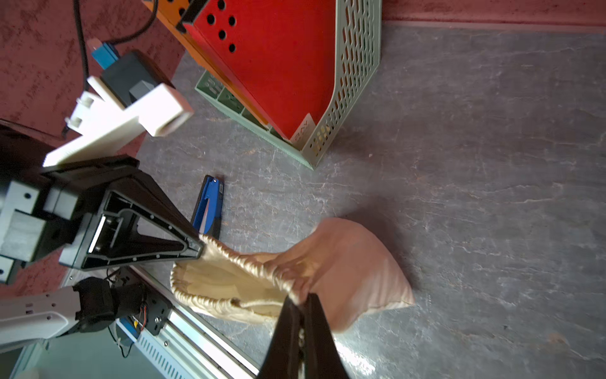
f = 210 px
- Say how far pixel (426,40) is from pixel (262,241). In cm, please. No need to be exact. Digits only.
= 51
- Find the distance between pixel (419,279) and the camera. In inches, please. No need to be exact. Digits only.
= 14
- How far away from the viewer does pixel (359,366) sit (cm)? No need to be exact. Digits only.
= 35
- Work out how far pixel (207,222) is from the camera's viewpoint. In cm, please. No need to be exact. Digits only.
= 48
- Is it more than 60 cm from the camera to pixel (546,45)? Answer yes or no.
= No.
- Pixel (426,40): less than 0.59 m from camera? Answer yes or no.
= Yes.
